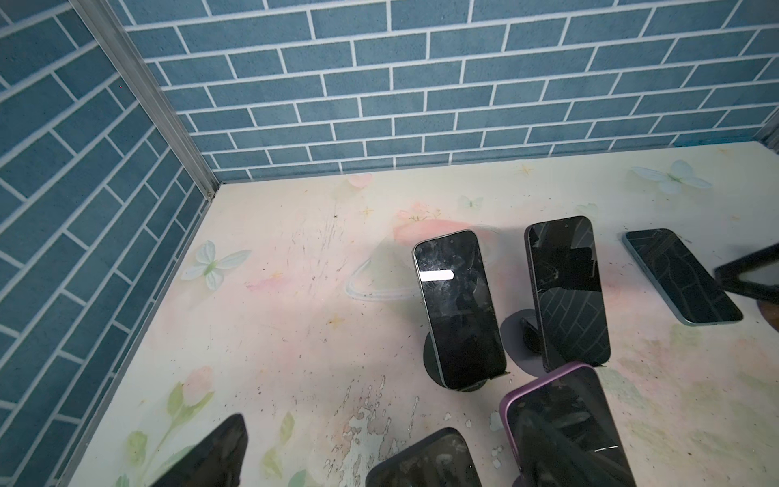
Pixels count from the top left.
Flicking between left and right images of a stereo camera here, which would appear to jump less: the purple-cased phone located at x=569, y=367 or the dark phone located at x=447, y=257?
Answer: The dark phone.
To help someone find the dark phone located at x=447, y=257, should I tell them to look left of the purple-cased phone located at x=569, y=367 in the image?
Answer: Yes.
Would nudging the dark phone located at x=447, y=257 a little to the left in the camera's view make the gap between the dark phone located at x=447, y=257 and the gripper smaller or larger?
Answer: Smaller.
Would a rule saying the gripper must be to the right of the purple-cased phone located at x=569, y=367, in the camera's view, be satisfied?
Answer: No.
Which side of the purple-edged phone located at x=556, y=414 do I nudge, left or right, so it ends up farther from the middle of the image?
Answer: Left.
